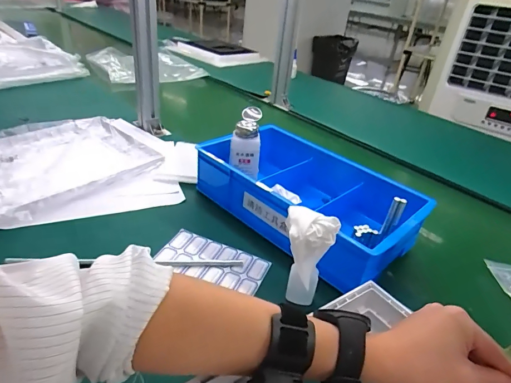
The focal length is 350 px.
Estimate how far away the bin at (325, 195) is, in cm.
58.7
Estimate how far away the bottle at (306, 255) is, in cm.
38.6
